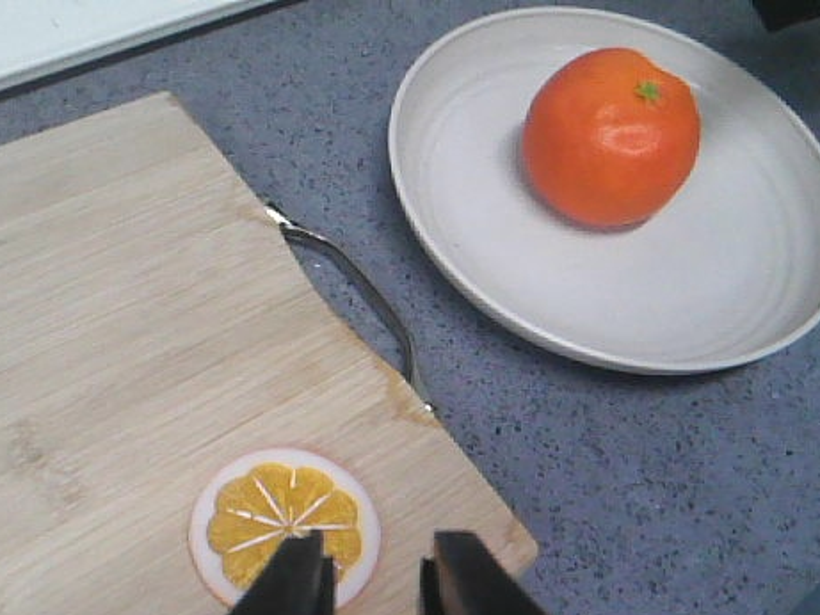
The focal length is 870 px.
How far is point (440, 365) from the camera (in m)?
0.334
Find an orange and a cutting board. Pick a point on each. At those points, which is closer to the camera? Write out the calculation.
Orange: pixel (612, 128), depth ≈ 34.0 cm
Cutting board: pixel (63, 320), depth ≈ 29.9 cm
Depths: 29.9 < 34.0
Closer: cutting board
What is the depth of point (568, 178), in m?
0.352
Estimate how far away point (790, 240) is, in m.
0.388
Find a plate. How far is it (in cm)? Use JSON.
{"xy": [730, 274], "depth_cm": 38.2}
